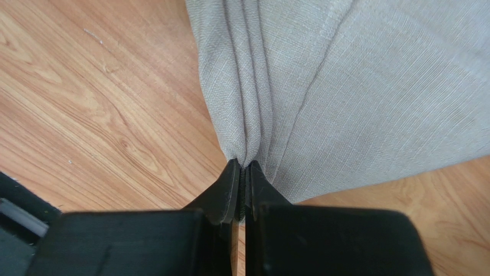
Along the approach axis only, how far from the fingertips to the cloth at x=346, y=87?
Roughly 0.035 m.
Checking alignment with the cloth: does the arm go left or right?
Right.
